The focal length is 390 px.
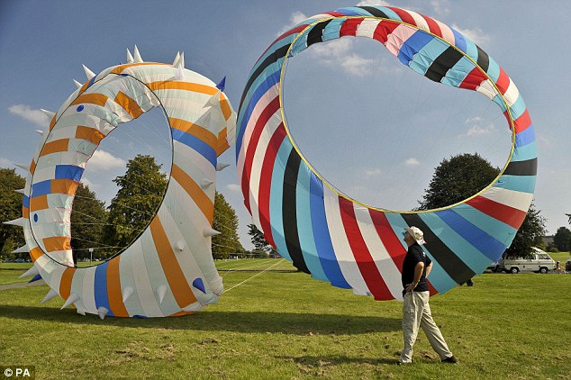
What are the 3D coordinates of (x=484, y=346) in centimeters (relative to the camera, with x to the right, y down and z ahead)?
(291, 228, 568)

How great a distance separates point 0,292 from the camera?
12.7 m

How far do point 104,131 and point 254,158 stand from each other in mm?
4801

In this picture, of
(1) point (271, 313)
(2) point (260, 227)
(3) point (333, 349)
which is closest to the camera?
(3) point (333, 349)

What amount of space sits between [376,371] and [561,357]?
2612mm

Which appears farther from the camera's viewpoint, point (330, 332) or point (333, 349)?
point (330, 332)

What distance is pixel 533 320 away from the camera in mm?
7625

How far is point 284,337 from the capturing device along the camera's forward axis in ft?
20.4

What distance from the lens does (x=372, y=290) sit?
6332 millimetres

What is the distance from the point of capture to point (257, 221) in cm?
651

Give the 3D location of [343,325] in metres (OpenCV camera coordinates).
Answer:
(1.07, 2.49, 7.16)

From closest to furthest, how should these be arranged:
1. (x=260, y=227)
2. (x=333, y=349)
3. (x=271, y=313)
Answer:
(x=333, y=349)
(x=260, y=227)
(x=271, y=313)

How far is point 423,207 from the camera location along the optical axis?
28.4m

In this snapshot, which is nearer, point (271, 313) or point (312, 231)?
point (312, 231)

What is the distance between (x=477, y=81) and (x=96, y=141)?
8.50 meters

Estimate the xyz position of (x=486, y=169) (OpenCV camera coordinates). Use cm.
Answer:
(1206, -121, 2334)

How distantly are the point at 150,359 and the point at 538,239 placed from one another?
30.2 m

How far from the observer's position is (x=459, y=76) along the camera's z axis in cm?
759

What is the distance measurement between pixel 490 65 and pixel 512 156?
68.8 inches

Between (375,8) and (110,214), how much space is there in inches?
522

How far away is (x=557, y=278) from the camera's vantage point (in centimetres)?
1770

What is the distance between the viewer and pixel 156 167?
15656 mm

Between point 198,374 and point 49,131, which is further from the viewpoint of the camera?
point 49,131
